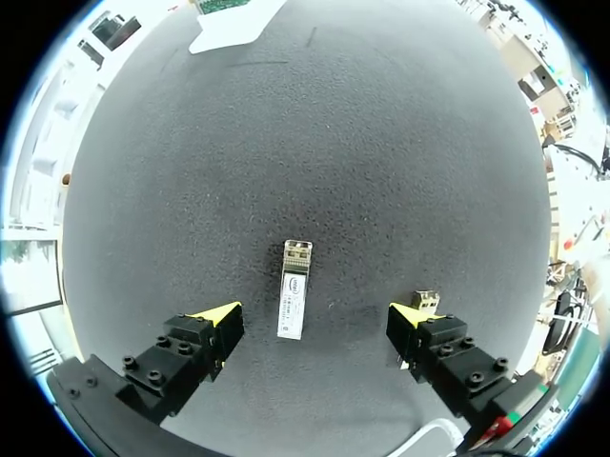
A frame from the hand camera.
Find the distance between the desk located at [381, 143] and the camera. [cm] Number only.
11.3
how far the optical module located at [294, 303] from the desk located at [381, 143]
[cm] Number only.
10.9
Find the depth of the optical module located at [294, 303]. [cm] Number only.
10.1
Where along the depth axis is the spot at pixel [225, 296], counting from the camera in cm? Number only.
10.8
Please determine how far apart the spot at pixel [225, 296] and the spot at pixel [249, 269] are. [cm] Number only.
2.4
Would you say the spot at pixel [367, 227] sits under 20 centimeters away from the camera? Answer yes or no.
Yes
What's the camera depth reading for the spot at pixel [249, 269] in cm? Number only.
10.9
